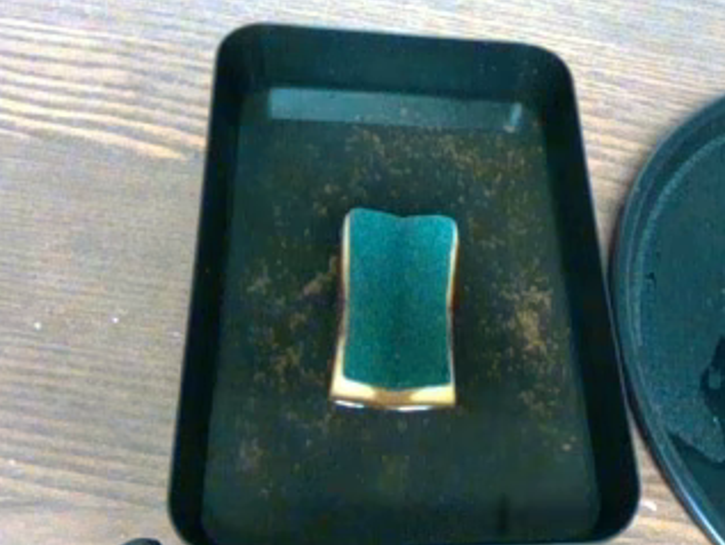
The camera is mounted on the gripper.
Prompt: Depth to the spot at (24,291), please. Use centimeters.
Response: 36.9 cm.

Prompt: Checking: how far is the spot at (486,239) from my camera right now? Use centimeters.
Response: 38.8 cm.

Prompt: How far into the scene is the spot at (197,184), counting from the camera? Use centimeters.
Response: 40.2 cm.

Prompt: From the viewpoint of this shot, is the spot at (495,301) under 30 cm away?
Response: Nope.

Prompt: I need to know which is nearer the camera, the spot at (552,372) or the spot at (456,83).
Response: The spot at (552,372).

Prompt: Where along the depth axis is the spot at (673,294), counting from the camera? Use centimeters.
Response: 37.3 cm.

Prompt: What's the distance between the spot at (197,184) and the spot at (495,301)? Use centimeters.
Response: 16.4 cm.

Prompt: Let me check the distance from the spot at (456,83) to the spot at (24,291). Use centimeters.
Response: 24.2 cm.

